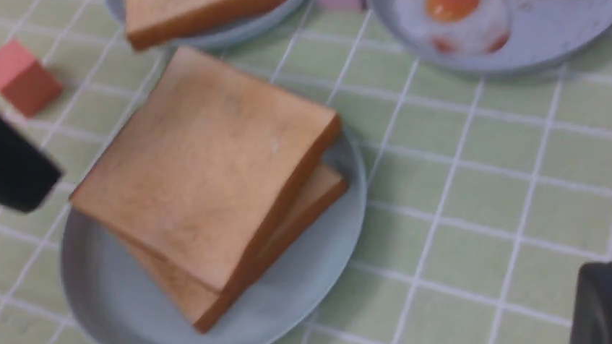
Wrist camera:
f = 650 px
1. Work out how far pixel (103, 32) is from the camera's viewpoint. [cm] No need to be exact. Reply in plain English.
Pixel (103, 32) has a depth from the camera of 54 cm.
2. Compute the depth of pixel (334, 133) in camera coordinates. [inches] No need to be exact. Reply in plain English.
In camera coordinates, pixel (334, 133) has a depth of 15 in.
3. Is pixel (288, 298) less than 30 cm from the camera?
nope
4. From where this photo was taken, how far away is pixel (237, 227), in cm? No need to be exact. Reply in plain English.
Pixel (237, 227) lies at roughly 36 cm from the camera.
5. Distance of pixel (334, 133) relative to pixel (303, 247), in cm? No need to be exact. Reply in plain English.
Pixel (303, 247) and pixel (334, 133) are 7 cm apart.
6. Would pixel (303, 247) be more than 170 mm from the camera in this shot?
yep
